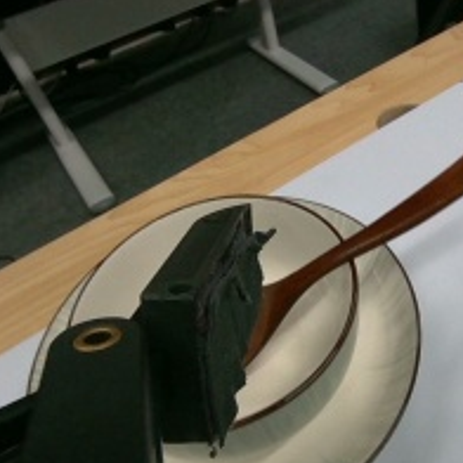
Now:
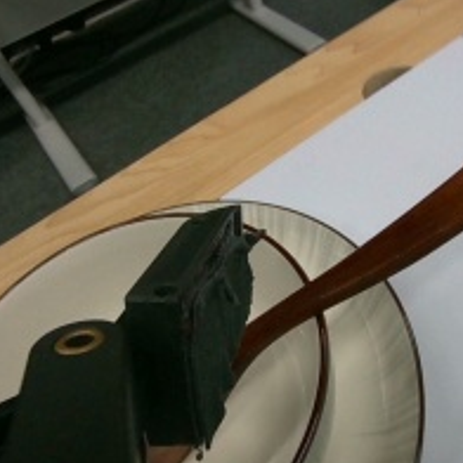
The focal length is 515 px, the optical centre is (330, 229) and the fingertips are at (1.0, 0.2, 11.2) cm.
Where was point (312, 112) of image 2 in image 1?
[334, 137]
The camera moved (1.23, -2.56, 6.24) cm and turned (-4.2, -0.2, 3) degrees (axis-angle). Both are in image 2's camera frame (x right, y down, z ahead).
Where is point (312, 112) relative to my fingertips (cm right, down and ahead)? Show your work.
Match in image 1: (334, 137)
Lens distortion: small
Corrected for the turn = (334, 137) rotated by (4.2, 0.2, -3) degrees = (330, 97)
Shift in x = 330 - 312 = 18 px
Pixels from centre = 330 - 330 = 0 px
Depth = (focal length * move right - pixels from centre * move ahead) / shift = (515 * 1.23 - 0 * 6.24) / 18 = (633.45 - 0) / 18 = 633.45 / 18 = 35.2 cm
Right of the camera = (x - centre x) * depth / focal length = (312 - 330) * 35.2 / 515 = -1.2 cm
Down from the camera = (y - centre y) * depth / focal length = (112 - 229) * 35.2 / 515 = -8.0 cm
From the fingertips = (right, down, depth) - fingertips = (-1.2, -8.0, 35.2) - (1.0, 0.2, 11.2) = (-2.2, -8.2, 24.0) cm
Would the fingertips close on that exact spot? no
